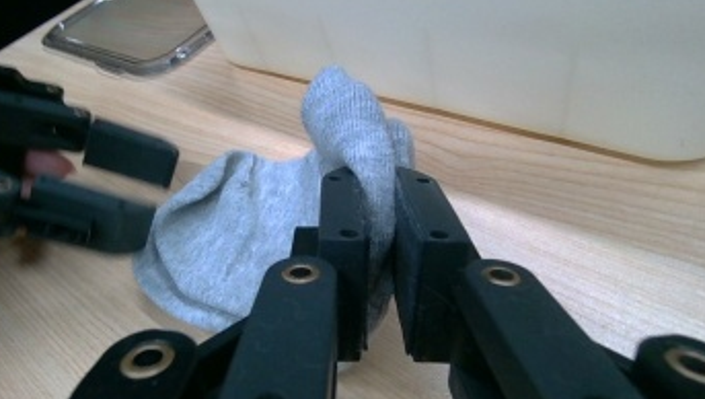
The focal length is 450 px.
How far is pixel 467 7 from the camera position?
0.161 m

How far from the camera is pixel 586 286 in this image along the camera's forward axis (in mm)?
149

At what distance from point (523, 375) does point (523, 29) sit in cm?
13.7

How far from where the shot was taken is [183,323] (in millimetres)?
174

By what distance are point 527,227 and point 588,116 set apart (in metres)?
0.049

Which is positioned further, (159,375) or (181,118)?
(181,118)

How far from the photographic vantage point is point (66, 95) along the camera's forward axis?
0.320 metres

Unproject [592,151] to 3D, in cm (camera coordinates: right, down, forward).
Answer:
(9.8, -2.0, 18.4)

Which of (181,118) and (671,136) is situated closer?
(671,136)

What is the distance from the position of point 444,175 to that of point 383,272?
10.5 centimetres

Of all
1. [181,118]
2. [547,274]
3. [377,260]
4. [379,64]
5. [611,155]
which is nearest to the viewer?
[377,260]

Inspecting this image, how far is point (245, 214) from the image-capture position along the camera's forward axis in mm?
186

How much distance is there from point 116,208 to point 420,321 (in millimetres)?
124

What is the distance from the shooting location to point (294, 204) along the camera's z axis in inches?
7.30

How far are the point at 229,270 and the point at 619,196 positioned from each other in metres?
0.150

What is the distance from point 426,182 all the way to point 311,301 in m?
0.046

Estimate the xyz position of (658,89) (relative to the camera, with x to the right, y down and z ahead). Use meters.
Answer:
(0.100, -0.036, 0.148)

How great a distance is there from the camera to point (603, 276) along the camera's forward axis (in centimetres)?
15.1

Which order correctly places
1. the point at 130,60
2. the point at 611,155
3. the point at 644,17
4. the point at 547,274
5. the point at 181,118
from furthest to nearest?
the point at 130,60, the point at 181,118, the point at 611,155, the point at 547,274, the point at 644,17

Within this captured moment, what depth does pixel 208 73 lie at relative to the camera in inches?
11.70

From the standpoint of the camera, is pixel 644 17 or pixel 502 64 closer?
pixel 644 17

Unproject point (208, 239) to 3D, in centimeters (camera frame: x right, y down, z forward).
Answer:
(-5.9, 1.6, 18.2)

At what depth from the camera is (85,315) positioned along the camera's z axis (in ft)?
0.614
